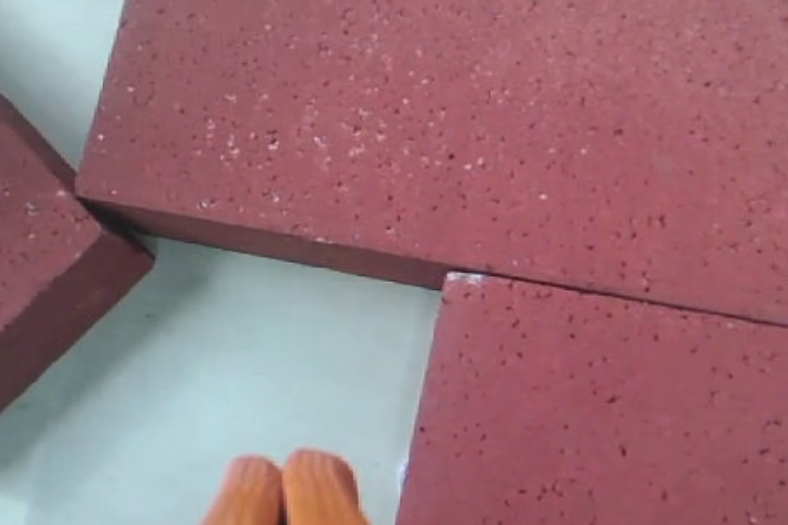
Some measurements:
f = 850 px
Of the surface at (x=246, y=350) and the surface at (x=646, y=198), the surface at (x=646, y=198) is higher.
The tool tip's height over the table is 18.4 centimetres.
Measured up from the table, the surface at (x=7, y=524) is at 0.0 centimetres.
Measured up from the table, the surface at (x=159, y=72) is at 4.9 centimetres.
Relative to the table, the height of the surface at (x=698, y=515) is 5.2 centimetres.
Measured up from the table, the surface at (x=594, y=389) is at 5.1 centimetres.
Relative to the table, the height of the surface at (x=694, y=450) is 5.2 centimetres.
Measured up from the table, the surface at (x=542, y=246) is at 5.0 centimetres.
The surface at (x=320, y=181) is 5.0 centimetres above the table.
